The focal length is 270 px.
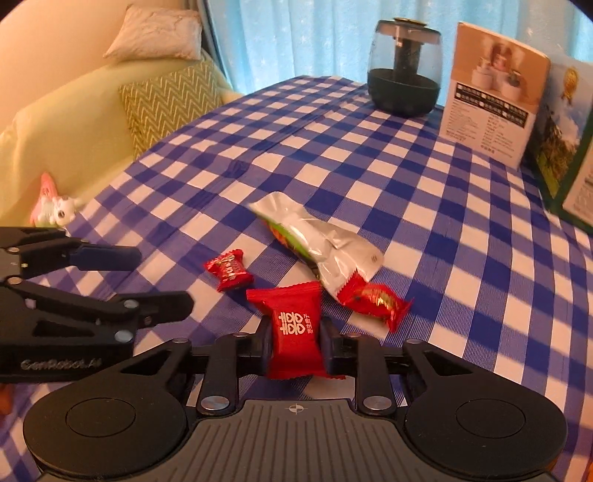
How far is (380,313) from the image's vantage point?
16.3 centimetres

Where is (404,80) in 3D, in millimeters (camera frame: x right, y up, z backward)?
(174, 282, -356)

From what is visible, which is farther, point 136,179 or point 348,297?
point 136,179

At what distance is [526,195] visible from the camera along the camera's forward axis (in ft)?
0.82

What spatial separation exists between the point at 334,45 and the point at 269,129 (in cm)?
59.7

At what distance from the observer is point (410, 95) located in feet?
1.14

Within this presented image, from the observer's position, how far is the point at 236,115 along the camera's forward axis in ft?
1.31

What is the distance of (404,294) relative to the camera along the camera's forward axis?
18.5 cm

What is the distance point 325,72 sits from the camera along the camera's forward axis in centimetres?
76.7

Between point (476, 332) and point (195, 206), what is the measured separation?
0.27 meters

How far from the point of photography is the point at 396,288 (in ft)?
0.62

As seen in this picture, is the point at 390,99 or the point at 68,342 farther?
the point at 390,99

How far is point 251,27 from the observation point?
2.731ft

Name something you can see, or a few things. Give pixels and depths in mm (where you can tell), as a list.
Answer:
- red snack packet [295, 332]: 129 mm
- small pink toy [52, 206]

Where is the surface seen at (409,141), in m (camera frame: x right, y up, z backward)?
(0.152, 0.152, -0.324)

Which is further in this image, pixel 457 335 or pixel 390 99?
pixel 390 99

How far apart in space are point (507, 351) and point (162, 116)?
1.16 meters

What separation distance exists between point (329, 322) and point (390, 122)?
1.154ft
